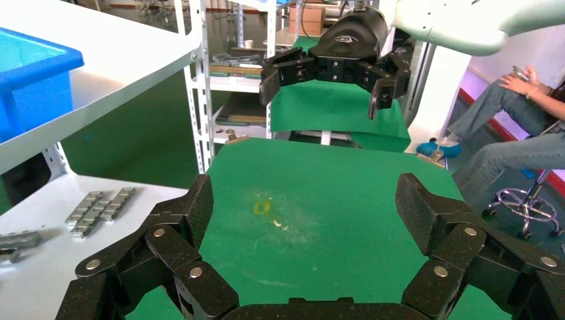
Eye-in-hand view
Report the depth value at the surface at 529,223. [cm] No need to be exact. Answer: 185 centimetres
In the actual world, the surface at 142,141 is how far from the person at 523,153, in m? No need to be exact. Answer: 2.42 metres
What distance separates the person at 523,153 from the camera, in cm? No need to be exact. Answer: 138 centimetres
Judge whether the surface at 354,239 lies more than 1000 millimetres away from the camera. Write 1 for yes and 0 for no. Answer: 0
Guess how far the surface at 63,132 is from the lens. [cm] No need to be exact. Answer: 30 centimetres
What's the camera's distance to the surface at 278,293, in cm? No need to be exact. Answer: 44 centimetres
